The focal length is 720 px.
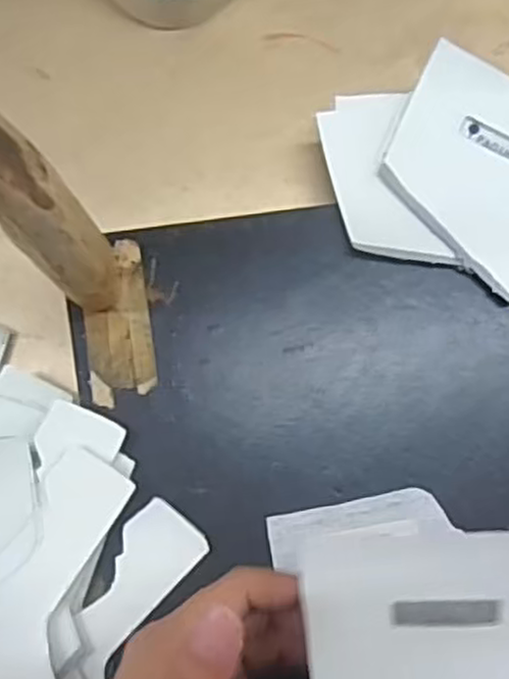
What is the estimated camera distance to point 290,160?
39.9cm

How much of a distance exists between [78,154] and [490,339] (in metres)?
0.228

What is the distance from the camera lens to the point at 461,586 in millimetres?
224

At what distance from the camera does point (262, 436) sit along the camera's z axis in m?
0.352

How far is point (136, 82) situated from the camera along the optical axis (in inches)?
16.07

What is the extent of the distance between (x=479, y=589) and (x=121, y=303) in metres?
0.220

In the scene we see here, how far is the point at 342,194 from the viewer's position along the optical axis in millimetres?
364

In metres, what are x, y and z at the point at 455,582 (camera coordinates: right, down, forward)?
(0.066, 0.079, 0.224)

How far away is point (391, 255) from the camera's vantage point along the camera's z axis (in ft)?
1.172

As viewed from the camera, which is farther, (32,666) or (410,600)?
(32,666)

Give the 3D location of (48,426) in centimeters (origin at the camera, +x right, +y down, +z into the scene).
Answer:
(-9.5, 4.1, 34.2)

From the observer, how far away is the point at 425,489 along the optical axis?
0.343m

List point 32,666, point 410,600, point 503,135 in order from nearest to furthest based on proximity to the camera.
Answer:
1. point 410,600
2. point 32,666
3. point 503,135

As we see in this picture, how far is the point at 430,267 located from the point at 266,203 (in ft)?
0.306

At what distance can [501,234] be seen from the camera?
35.7cm

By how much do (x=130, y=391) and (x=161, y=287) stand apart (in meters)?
0.053

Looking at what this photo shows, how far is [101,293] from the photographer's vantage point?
0.338 m

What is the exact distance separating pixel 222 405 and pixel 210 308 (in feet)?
0.159

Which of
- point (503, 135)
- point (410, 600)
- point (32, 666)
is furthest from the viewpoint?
point (503, 135)

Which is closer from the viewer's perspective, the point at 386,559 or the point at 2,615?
the point at 386,559

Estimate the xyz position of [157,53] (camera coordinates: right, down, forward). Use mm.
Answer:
(-50, -148, 412)

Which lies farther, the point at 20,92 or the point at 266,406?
the point at 20,92

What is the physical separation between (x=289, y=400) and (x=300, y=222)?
0.291ft
